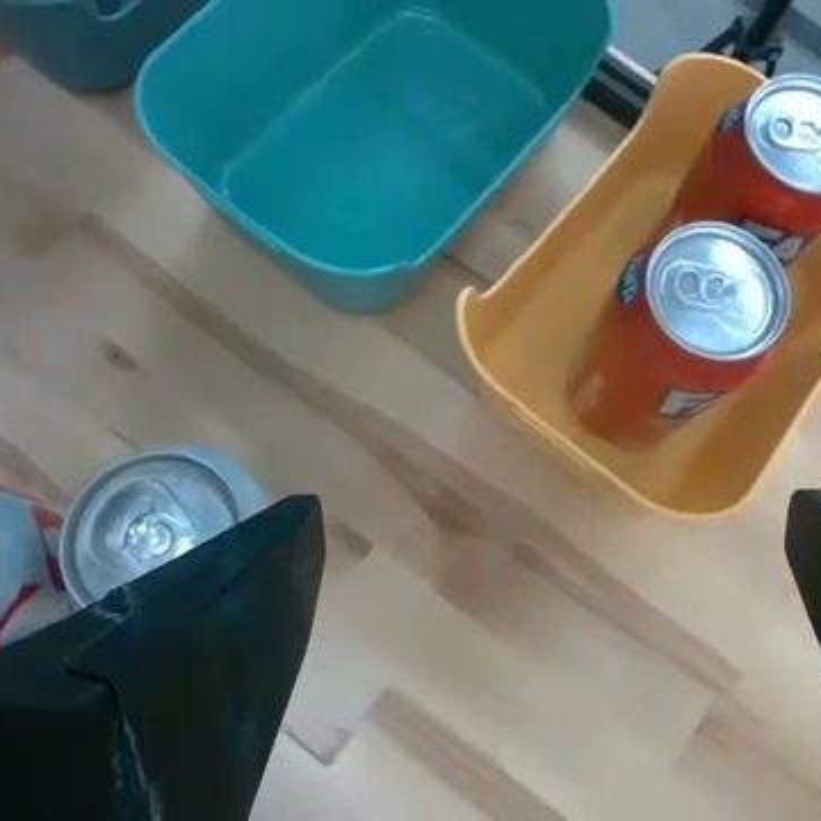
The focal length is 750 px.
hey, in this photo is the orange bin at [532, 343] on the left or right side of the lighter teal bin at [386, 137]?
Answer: right
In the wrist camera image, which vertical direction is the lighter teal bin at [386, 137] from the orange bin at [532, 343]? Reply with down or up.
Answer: up
